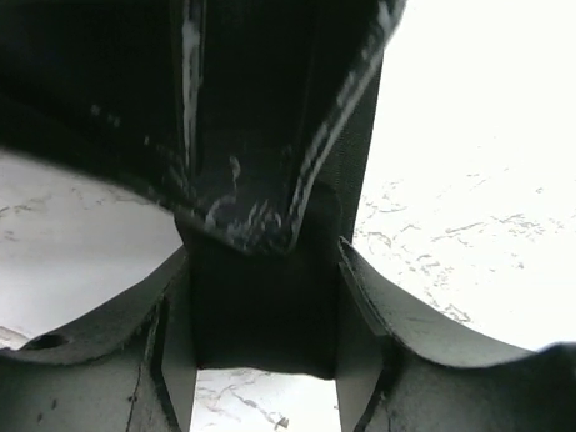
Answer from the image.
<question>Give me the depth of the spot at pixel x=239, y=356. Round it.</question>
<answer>~13 cm</answer>
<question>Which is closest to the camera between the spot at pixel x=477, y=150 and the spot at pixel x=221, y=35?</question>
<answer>the spot at pixel x=221, y=35</answer>
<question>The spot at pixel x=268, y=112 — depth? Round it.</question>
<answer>~8 cm</answer>
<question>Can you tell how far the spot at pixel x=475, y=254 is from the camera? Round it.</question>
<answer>~17 cm</answer>
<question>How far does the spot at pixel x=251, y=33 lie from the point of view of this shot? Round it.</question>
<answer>~7 cm</answer>
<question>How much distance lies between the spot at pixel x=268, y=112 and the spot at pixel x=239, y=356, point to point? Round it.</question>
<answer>~8 cm</answer>
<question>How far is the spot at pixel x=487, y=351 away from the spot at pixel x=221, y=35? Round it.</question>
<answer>~6 cm</answer>
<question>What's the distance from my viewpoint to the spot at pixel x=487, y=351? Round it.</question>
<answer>~7 cm</answer>
